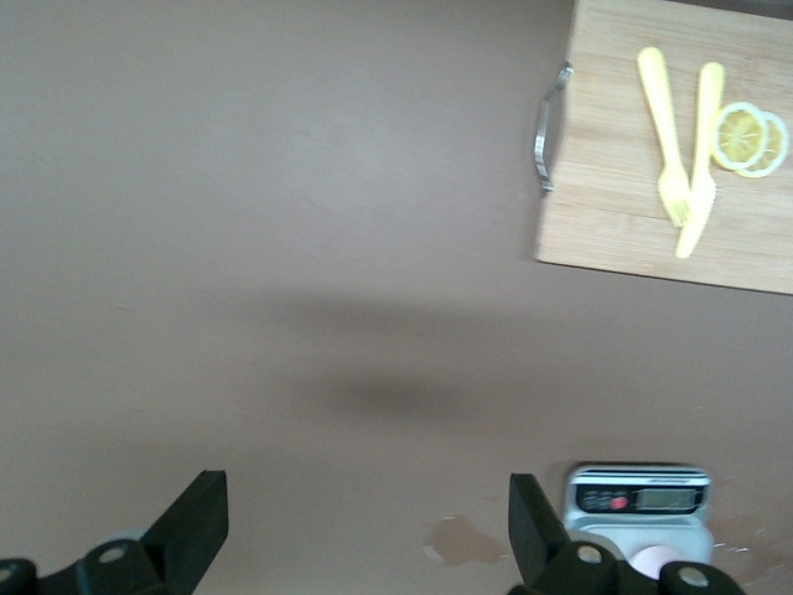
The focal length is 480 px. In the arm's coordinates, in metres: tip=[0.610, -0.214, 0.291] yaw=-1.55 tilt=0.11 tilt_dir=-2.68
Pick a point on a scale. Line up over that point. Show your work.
Scale: at (646, 511)
Spot straight below the gripper: (374, 310)
Error right in the picture: about 0.267 m
Error up in the picture: about -0.212 m
Picture right, in the arm's axes = (cos(yaw), sin(yaw)) = (cos(-1.55), sin(-1.55)) = (0.021, -1.000)
Picture up, in the arm's axes = (-sin(yaw), cos(yaw)) = (1.000, 0.021)
Move = error right * picture right + error up * picture up = 0.267 * (0.021, -1.000) + (-0.212) * (1.000, 0.021) = (-0.206, -0.271) m
New position = tip + move = (0.610, -0.214) + (-0.206, -0.271) = (0.404, -0.485) m
Distance to move = sqrt((-0.206)^2 + (-0.271)^2) = 0.340 m
Lined up to begin with (within 0.02 m)? 0.340 >= 0.02, so no
